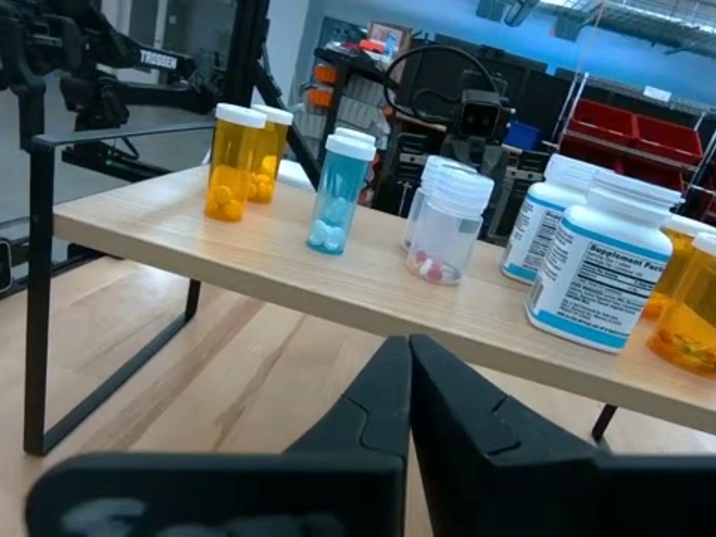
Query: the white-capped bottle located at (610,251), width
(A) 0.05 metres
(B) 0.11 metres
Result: A
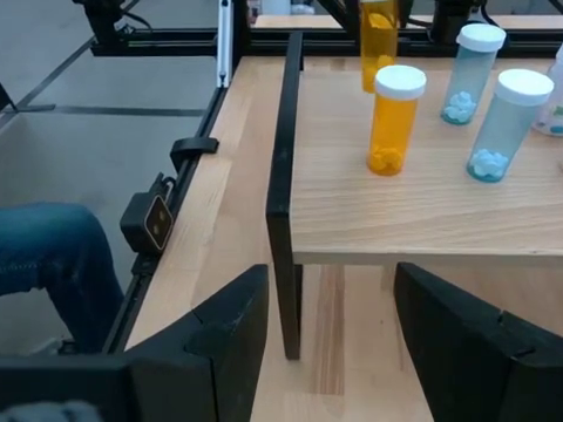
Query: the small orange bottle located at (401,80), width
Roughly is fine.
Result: 0.02 metres
